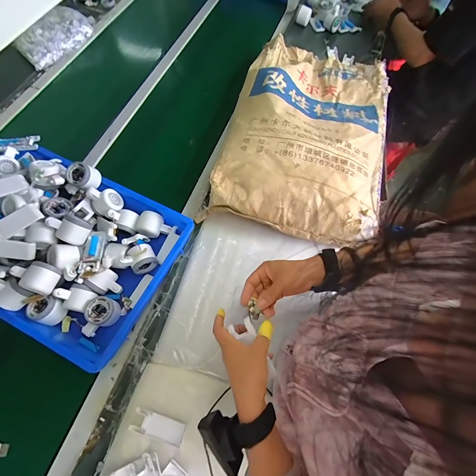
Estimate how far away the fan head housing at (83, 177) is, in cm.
62.1
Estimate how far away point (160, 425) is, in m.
0.481
